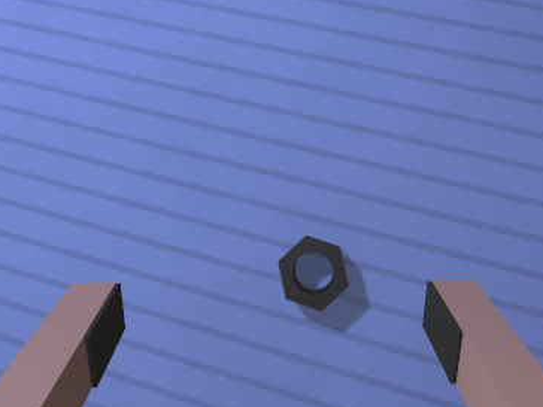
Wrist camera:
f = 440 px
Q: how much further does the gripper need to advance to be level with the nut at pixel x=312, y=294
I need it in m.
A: 0.062 m
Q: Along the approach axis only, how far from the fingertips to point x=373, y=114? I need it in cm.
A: 10.4 cm
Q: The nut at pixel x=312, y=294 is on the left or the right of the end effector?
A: Right
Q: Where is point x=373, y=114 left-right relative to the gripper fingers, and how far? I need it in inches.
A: Right: 1.8 in
